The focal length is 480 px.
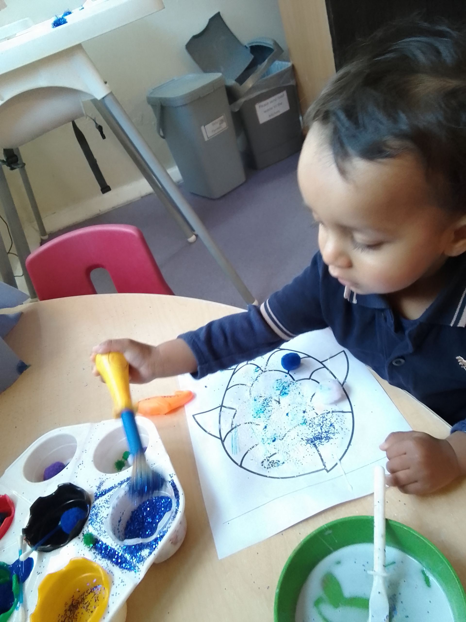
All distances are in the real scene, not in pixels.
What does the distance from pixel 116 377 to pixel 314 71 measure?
181 cm

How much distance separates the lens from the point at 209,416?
0.52 meters

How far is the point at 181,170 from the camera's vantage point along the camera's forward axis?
6.79ft

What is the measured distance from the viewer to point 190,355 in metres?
0.57

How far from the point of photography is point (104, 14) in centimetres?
102

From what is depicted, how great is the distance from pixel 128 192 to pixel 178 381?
69.1 inches

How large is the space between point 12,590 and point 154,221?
1.71m

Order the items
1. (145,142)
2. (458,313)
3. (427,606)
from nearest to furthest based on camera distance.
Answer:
1. (427,606)
2. (458,313)
3. (145,142)

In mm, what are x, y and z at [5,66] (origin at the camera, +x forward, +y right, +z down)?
(1024, -490, -527)

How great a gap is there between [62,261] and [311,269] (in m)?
0.50

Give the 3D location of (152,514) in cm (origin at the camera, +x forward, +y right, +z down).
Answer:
(42, -7, 18)

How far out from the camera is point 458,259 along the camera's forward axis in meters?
0.46

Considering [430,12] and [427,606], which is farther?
[430,12]

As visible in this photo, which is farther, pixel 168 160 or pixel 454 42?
pixel 168 160

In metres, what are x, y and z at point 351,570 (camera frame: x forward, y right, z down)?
(0.37, 0.09, 0.20)

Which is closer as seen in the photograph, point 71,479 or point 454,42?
point 454,42

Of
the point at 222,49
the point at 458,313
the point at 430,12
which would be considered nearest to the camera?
the point at 458,313

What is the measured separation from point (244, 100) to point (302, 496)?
1.81 meters

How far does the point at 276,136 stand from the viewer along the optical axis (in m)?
2.05

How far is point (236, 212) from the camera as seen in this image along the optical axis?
74.4 inches

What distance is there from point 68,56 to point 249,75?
1.16 meters

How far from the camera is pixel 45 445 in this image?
513 millimetres

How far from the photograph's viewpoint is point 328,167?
375 mm
